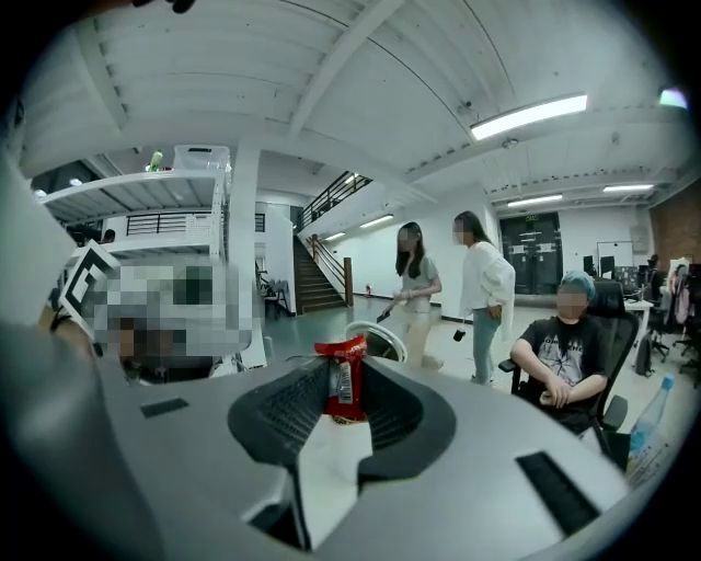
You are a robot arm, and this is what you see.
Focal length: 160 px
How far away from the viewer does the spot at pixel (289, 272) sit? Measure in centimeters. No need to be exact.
353 centimeters

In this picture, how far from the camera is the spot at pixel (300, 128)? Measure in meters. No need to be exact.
1.31 meters

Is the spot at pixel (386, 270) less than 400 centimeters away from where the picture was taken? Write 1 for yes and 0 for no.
0

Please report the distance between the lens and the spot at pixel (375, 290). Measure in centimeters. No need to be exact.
520 centimeters

